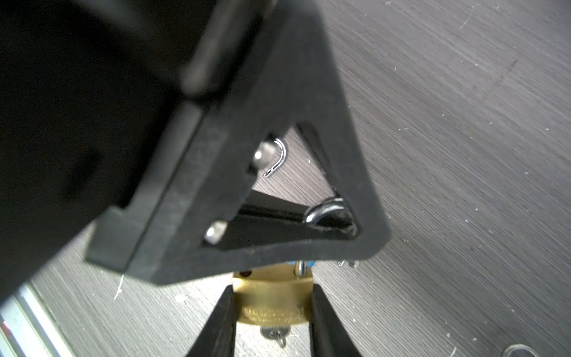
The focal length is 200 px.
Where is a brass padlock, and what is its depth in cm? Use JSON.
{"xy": [272, 293], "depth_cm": 8.5}
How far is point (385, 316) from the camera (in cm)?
18.6
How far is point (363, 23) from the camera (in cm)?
22.7
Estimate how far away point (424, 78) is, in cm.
21.3
